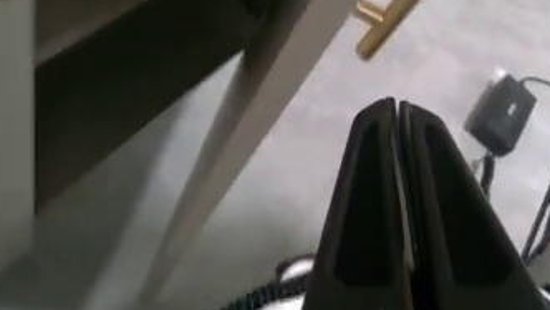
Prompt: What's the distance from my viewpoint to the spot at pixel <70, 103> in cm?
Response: 64.1cm

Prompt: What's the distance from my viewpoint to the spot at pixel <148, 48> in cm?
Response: 71.1cm

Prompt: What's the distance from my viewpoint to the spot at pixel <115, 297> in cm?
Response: 68.8cm

